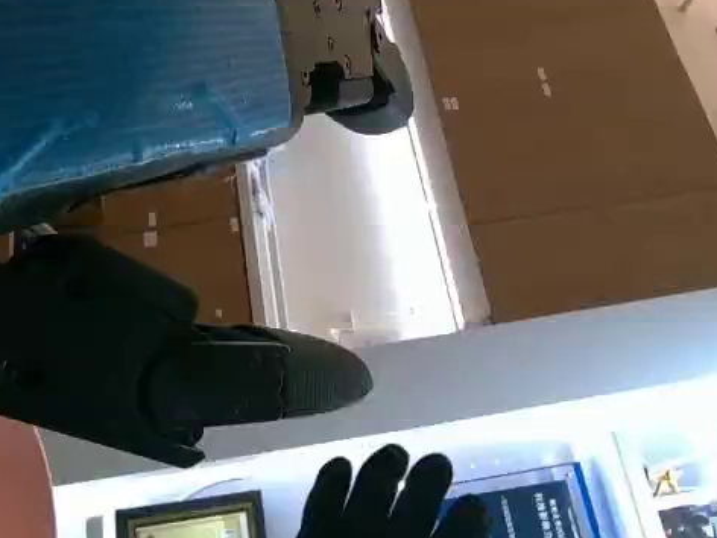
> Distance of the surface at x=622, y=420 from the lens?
1.09 m
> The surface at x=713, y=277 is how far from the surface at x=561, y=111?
0.75 m
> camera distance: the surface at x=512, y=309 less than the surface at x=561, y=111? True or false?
true
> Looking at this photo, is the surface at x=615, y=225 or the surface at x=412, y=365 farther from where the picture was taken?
the surface at x=615, y=225
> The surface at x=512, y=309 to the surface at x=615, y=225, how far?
0.46 m
